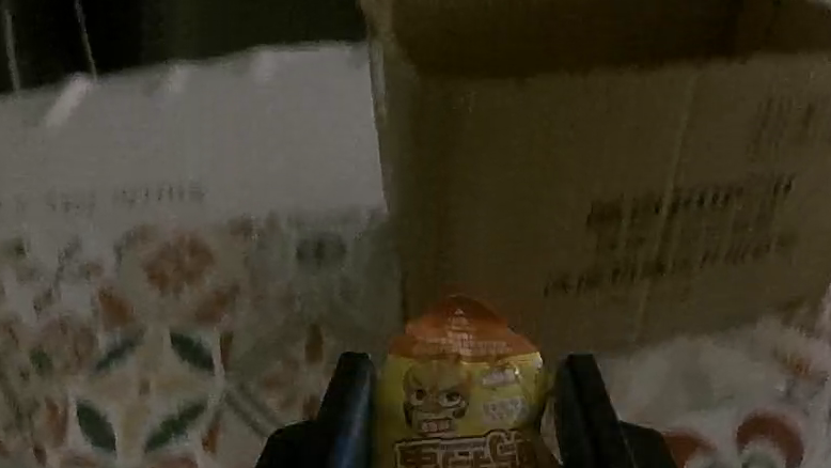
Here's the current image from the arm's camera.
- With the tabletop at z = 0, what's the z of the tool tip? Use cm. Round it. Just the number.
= 14
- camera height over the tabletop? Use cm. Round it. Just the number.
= 24
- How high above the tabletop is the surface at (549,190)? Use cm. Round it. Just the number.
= 10
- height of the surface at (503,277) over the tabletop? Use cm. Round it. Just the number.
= 7
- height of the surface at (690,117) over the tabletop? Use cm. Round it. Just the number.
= 13
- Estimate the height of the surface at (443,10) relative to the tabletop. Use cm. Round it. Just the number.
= 13
